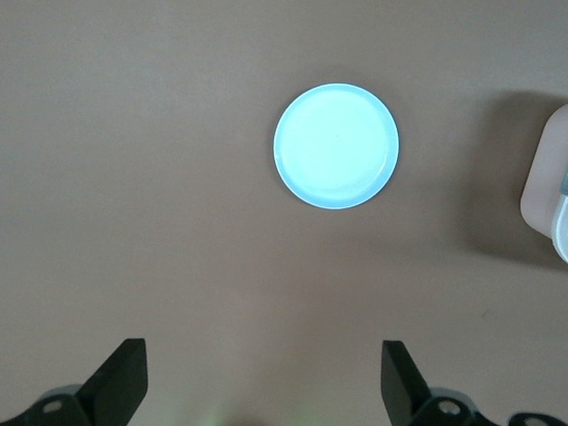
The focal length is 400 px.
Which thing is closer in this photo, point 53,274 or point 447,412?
point 447,412

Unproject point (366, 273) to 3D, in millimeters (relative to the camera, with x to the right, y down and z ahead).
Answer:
(135, 99, 652)

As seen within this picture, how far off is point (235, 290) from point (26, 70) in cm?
47.1

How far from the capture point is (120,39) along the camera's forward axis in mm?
593

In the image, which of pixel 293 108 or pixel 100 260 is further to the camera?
pixel 100 260

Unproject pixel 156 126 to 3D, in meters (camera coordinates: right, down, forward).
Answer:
(-0.197, -0.134, 0.618)

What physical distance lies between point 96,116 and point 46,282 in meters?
0.300

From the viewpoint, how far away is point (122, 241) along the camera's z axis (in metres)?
0.662

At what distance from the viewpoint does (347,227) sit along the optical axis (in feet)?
2.090

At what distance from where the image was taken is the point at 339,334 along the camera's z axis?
0.678 m

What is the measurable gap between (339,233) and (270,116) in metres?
0.213

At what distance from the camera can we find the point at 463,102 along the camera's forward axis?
1.923 feet

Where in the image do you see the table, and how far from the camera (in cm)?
(262, 383), 70.7 cm

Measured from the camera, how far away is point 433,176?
2.009ft

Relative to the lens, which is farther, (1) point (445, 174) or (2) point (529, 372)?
(2) point (529, 372)

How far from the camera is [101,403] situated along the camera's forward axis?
11.8 centimetres

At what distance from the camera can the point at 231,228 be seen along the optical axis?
0.647 metres
